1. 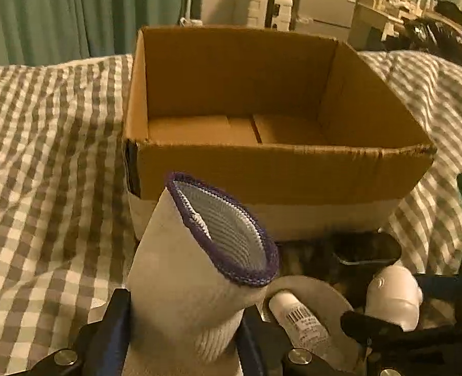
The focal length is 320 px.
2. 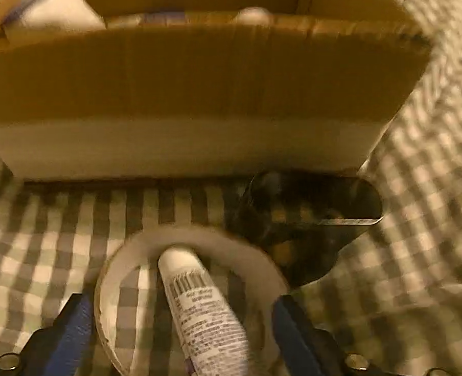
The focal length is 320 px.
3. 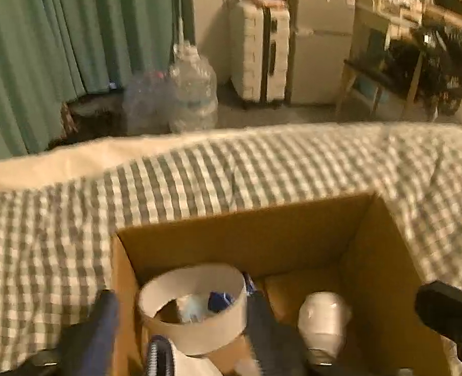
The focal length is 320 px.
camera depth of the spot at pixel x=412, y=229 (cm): 33.3
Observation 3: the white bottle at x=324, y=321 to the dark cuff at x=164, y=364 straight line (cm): 13.9
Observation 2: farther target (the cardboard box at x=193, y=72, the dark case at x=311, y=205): dark case
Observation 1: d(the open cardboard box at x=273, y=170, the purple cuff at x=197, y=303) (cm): 10.5
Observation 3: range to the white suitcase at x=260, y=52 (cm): 166.4
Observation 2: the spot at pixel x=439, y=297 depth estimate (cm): 12.7
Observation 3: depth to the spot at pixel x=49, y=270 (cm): 28.5
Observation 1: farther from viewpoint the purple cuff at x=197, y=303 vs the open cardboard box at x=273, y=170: open cardboard box
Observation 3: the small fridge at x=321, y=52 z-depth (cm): 175.4
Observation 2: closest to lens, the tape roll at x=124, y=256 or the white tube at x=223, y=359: white tube
